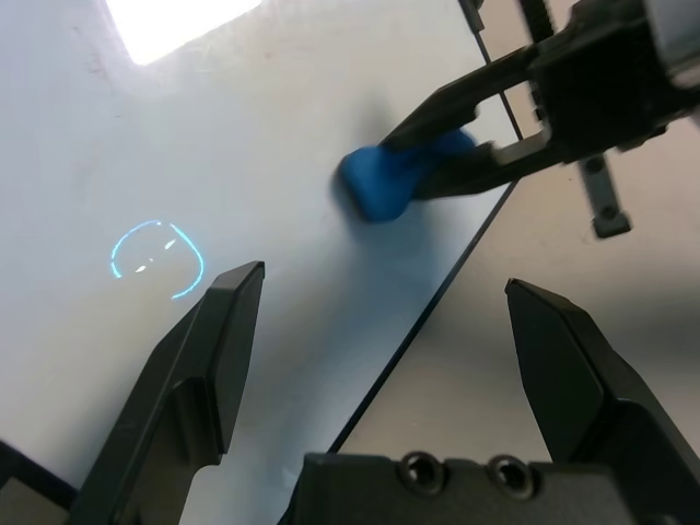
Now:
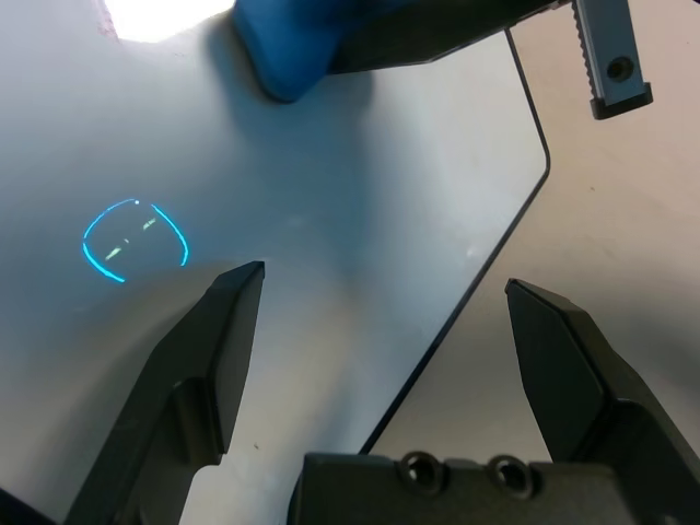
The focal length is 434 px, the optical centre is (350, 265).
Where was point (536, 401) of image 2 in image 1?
on the gripper
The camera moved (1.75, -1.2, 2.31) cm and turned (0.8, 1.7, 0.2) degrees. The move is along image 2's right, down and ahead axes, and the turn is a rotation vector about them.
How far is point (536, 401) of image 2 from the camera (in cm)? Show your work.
Same point in image 1: it moves with the camera, so can't triangulate
Depth by eye ≈ 10.8 cm
